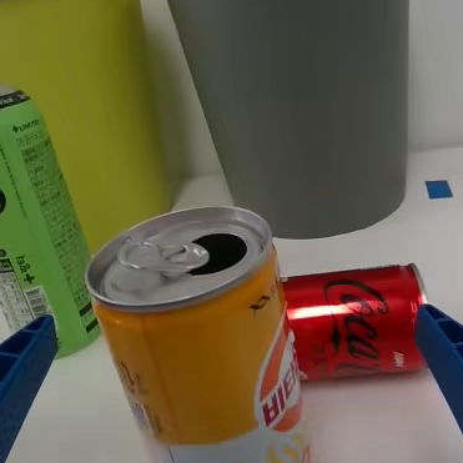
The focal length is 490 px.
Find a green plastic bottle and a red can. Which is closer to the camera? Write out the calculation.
Green plastic bottle: at (9, 201), depth ≈ 27.5 cm
Red can: at (352, 321), depth ≈ 23.1 cm
Depths: 23.1 < 27.5
Answer: red can
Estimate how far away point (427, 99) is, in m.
0.503
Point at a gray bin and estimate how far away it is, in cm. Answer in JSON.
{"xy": [302, 68], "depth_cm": 33.9}
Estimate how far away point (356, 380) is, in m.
0.251
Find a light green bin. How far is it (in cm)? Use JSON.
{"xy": [76, 92], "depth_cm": 38.9}
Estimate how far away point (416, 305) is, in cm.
22.7
